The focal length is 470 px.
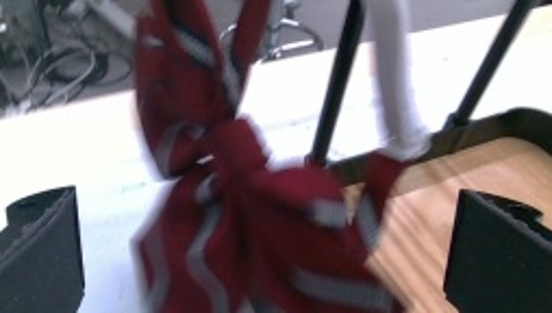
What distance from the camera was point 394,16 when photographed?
13.4 centimetres

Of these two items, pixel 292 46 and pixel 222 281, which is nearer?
pixel 222 281

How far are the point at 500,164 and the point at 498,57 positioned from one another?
0.07 meters

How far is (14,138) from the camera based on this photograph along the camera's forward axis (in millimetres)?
295

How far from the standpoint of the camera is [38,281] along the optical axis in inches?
2.86

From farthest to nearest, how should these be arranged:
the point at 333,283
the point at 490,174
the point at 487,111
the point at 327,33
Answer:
the point at 327,33, the point at 487,111, the point at 490,174, the point at 333,283

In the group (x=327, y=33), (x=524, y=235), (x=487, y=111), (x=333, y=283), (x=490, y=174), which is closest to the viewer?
(x=524, y=235)

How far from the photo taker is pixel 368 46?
401mm

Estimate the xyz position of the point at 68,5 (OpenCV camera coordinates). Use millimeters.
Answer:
(-777, -566, 1723)

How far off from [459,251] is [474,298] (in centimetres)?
1.0

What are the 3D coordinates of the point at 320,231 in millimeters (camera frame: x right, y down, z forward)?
(12, 21, 132)

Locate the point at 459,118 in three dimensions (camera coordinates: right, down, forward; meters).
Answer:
(0.097, -0.020, 0.267)

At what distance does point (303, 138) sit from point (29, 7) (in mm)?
1356

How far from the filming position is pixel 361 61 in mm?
380

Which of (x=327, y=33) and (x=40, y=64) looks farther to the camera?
(x=327, y=33)

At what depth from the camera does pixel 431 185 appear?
0.858 ft

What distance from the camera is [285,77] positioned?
1.186 feet

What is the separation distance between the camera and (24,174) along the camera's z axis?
0.818 ft

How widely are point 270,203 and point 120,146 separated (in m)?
0.17

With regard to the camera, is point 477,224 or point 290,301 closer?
point 477,224

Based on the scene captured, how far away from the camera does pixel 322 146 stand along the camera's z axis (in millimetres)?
224

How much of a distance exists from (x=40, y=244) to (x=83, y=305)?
0.462 ft

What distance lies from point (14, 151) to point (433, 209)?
0.822ft
